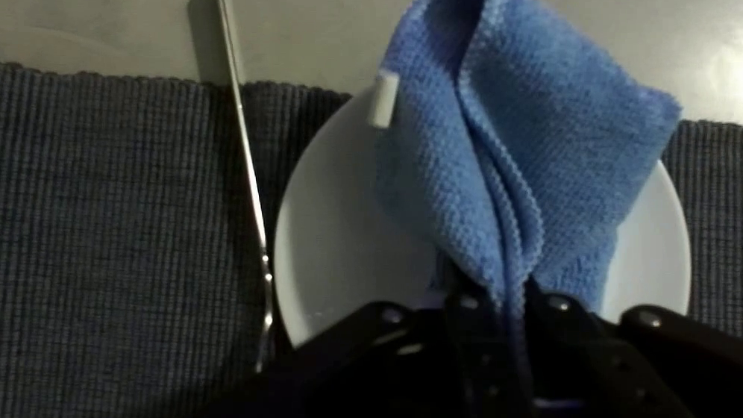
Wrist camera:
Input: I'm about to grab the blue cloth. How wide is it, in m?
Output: 0.082
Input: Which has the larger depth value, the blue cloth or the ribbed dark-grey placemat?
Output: ribbed dark-grey placemat
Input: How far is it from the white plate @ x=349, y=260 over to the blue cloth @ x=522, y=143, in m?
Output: 0.073
